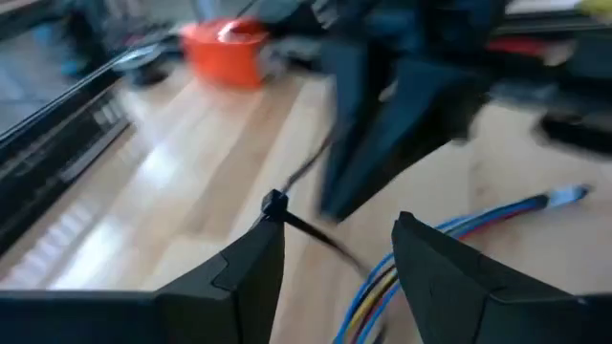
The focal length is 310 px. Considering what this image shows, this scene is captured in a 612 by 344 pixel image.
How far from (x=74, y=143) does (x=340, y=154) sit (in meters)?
0.300

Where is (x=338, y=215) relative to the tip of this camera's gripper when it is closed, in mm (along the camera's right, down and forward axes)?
(3, -1, 27)

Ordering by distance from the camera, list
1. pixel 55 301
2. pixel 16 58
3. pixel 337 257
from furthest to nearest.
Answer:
1. pixel 16 58
2. pixel 337 257
3. pixel 55 301

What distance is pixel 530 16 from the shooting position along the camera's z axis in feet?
1.287

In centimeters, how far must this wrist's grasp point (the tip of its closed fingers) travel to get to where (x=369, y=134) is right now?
4.6

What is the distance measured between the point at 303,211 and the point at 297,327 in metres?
0.086

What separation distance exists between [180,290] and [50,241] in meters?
0.274

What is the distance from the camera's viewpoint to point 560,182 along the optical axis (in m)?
0.223

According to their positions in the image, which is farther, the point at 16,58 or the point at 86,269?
the point at 16,58

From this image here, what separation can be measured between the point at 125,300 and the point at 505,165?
0.895ft

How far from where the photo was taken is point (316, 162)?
0.277 m

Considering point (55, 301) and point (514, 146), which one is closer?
point (55, 301)

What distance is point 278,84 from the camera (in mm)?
401

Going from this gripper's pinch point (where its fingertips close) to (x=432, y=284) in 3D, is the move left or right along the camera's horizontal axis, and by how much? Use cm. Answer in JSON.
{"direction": "right", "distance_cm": 2.1}

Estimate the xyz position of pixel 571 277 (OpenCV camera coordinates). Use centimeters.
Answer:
(14.9, 5.8, 17.3)

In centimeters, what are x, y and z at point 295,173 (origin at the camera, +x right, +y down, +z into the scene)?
(-1.1, -0.1, 27.0)

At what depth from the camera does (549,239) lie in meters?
0.192

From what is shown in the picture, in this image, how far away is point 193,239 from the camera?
0.763 feet

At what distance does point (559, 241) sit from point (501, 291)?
0.181 m

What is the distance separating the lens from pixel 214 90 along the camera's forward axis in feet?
1.366

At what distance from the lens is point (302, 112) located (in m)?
0.343

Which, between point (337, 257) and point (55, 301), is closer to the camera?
point (55, 301)

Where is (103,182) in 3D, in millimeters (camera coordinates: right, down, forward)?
(-201, 7, 302)

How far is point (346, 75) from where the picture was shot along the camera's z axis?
136mm

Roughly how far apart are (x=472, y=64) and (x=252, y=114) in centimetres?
26.9

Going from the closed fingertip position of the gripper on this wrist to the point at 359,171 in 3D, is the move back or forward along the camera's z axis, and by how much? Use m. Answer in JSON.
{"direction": "forward", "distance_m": 0.022}

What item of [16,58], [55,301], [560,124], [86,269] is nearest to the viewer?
[55,301]
